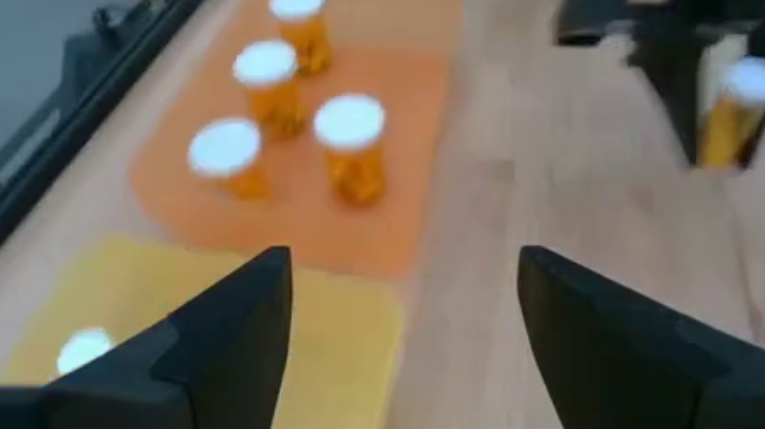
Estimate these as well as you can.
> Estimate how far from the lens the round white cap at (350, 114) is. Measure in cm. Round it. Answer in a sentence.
Measured from the camera, the round white cap at (350, 114) is 36 centimetres away.
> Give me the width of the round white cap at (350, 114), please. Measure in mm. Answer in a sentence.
A grasp on the round white cap at (350, 114) requires a jaw opening of about 44 millimetres.
